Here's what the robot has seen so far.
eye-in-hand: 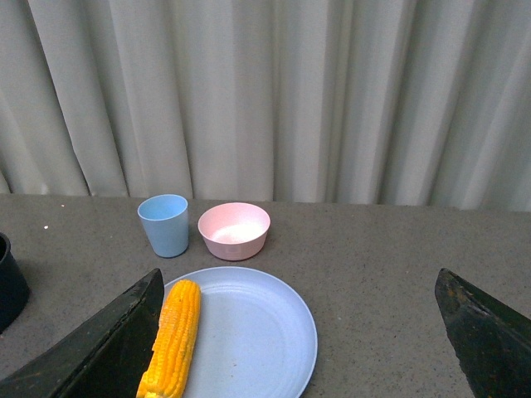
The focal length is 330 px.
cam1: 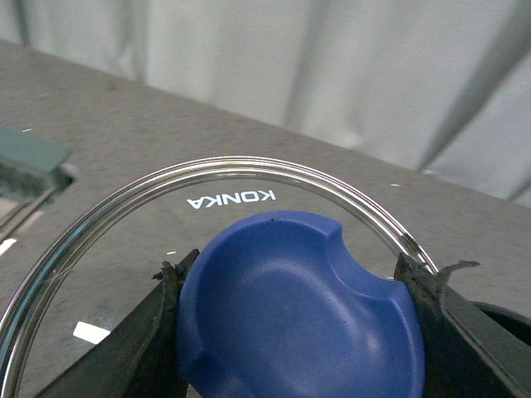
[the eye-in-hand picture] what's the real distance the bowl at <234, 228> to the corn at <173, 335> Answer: about 0.264 meters
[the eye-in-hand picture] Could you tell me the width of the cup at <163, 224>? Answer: about 0.067 meters
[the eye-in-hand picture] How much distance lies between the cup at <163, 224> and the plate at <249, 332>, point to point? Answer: about 0.203 meters
